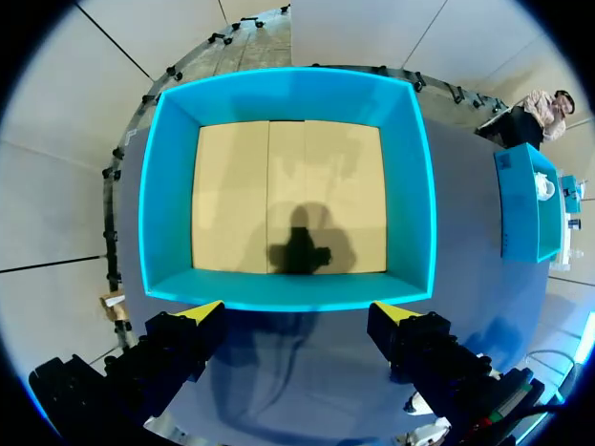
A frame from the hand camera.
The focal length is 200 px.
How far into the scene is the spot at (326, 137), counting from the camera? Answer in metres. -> 0.341 m
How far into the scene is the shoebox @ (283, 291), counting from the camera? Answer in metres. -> 0.245 m
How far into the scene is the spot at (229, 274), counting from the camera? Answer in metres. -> 0.316 m
